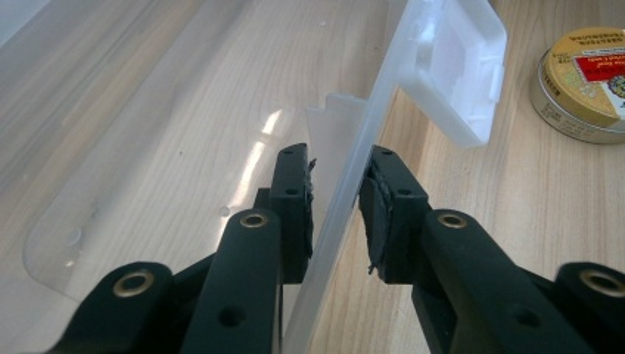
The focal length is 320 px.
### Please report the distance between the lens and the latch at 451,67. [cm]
12.7 cm

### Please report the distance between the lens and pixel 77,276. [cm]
17.4 cm

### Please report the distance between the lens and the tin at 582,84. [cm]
17.4 cm

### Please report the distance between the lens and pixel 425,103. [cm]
12.1 cm

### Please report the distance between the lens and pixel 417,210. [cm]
8.0 cm

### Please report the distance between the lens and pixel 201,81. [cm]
23.0 cm

